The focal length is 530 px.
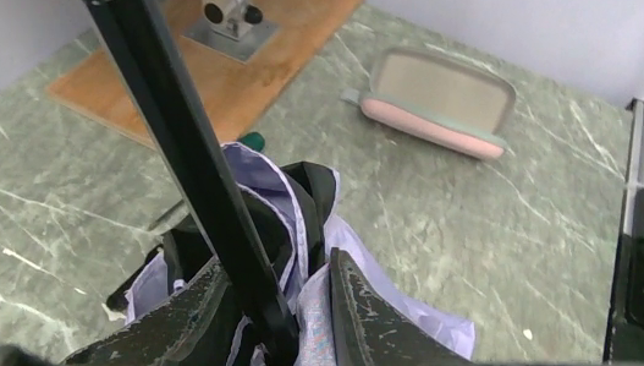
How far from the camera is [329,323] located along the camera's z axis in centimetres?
11.4

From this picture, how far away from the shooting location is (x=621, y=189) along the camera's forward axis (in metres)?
0.657

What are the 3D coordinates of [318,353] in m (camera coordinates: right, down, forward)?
(-0.001, 0.035, 0.109)

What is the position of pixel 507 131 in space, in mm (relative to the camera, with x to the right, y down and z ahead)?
(242, -66, 694)

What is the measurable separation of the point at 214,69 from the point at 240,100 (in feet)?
0.209

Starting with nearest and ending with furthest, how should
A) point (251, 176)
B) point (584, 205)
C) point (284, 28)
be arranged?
point (251, 176), point (584, 205), point (284, 28)

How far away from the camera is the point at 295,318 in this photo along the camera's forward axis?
0.115 metres

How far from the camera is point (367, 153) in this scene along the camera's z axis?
2.061ft

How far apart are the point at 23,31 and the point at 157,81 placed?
647 millimetres

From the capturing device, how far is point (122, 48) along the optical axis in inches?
2.69

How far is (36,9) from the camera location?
24.12 inches

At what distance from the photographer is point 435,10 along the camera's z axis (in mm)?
813

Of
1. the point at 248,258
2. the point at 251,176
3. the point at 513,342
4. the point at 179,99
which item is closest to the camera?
the point at 179,99

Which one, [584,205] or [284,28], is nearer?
[584,205]

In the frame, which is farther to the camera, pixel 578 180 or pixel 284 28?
pixel 284 28

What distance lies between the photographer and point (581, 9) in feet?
2.374

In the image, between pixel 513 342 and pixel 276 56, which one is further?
pixel 276 56

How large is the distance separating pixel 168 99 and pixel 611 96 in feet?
2.790

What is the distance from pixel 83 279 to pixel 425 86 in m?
0.461

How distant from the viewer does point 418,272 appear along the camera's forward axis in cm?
53.3

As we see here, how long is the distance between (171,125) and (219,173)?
0.012 metres

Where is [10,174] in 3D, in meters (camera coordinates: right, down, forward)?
(-0.319, -0.008, 0.531)

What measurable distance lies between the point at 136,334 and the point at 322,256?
6.1 cm
